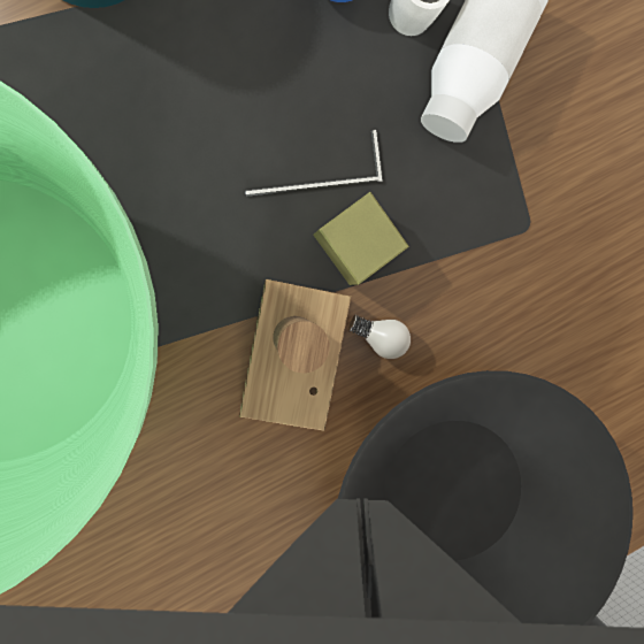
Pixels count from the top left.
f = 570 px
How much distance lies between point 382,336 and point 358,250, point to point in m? ~0.055 metres
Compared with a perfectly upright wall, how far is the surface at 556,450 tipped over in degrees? ~38 deg
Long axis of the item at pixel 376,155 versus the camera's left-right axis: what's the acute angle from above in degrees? ~7 deg
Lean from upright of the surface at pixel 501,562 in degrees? ~41 deg
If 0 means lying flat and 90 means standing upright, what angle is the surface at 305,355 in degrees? ~0 deg
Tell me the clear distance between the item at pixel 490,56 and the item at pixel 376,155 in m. ~0.028 metres
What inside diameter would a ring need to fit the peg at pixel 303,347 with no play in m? ~0.025 metres
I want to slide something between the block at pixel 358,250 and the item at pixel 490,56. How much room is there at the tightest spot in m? ~0.057 metres
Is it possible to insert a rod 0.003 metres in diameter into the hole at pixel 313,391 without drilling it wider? yes
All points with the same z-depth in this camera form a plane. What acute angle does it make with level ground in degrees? ~8 deg
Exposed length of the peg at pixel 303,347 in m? ~0.056 metres
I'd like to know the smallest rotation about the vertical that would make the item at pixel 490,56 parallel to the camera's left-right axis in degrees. ~64 deg
